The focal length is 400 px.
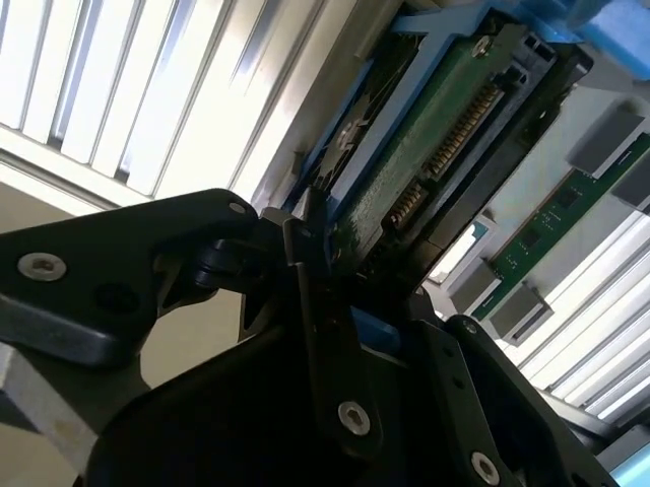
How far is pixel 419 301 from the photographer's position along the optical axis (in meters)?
0.115

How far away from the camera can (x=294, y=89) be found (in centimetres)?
22.0

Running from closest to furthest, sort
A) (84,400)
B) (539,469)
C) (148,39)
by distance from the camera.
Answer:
(84,400) → (539,469) → (148,39)

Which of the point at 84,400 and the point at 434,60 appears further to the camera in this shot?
the point at 434,60

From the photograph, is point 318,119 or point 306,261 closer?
point 306,261

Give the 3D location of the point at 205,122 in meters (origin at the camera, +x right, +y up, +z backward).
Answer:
(-0.068, 0.071, -0.228)

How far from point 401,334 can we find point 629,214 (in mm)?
229

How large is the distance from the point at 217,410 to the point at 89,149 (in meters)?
0.228

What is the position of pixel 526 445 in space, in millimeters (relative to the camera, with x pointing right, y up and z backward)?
(43, -42, -84)

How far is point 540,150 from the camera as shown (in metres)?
0.228

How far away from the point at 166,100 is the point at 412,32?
0.143 meters

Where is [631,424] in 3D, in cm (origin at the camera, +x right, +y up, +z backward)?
(26.2, -15.2, -34.1)

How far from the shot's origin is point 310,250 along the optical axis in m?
0.105

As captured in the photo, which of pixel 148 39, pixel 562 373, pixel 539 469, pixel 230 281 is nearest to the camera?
pixel 539 469

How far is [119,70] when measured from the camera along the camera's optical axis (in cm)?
21.5

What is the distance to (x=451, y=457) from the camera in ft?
0.213

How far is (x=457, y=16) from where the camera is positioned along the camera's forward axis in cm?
11.0

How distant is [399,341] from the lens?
0.337ft

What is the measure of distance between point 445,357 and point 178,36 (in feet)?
0.680

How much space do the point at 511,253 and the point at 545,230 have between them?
24mm

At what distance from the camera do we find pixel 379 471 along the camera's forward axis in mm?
63

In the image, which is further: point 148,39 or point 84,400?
point 148,39

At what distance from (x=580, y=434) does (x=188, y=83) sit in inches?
16.50
